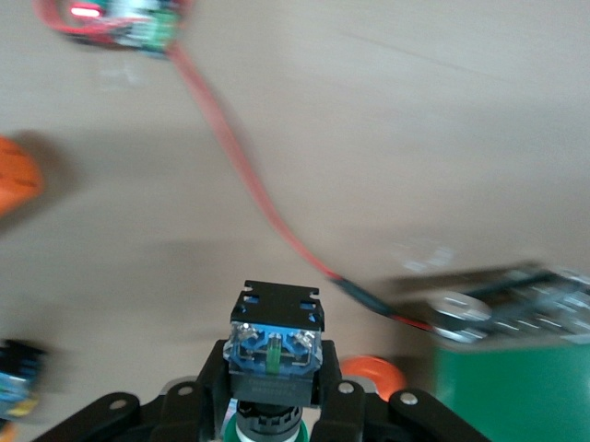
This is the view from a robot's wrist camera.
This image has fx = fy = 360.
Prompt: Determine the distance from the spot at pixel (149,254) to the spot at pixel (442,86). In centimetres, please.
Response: Looks like 23.3 centimetres.

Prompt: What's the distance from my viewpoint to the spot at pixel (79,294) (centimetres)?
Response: Roughly 26.1 centimetres.

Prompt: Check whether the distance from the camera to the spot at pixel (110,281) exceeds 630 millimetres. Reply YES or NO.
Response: NO

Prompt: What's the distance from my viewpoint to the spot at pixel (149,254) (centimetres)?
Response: I'd say 25.6 centimetres.

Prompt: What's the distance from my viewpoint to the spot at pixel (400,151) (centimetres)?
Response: Roughly 24.7 centimetres from the viewpoint.

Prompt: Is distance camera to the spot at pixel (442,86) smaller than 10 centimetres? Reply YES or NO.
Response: NO

